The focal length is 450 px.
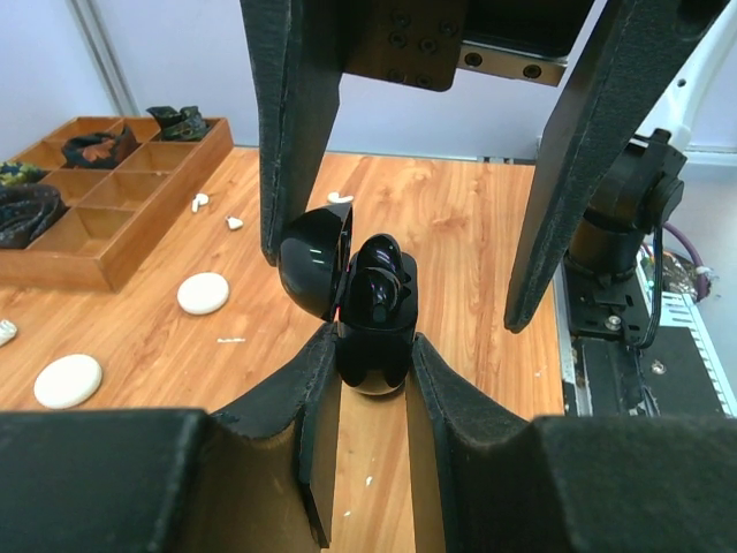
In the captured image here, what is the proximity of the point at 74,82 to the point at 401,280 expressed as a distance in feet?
2.775

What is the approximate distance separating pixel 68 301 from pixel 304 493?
0.499 m

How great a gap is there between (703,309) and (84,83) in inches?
36.59

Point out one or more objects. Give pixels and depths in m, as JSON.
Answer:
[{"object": "black charging case", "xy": [374, 347], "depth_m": 0.111}]

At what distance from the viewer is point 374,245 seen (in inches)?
5.07

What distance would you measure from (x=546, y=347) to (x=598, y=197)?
13.6 centimetres

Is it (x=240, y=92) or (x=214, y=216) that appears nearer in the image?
(x=214, y=216)

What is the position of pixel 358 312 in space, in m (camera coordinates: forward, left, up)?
(0.114, 0.004, -0.008)

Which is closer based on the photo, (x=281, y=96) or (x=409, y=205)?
(x=281, y=96)

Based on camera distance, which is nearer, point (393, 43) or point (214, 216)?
point (393, 43)

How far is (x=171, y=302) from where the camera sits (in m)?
0.460

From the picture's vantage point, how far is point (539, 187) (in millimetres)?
126

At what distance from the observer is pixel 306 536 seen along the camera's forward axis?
81 millimetres

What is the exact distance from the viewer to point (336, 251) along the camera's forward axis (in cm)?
11.6

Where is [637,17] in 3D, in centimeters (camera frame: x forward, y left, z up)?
(9.0, -5.3, 5.3)

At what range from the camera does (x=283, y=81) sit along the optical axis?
0.356 ft

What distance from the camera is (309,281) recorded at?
110 millimetres

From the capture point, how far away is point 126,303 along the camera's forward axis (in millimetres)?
461
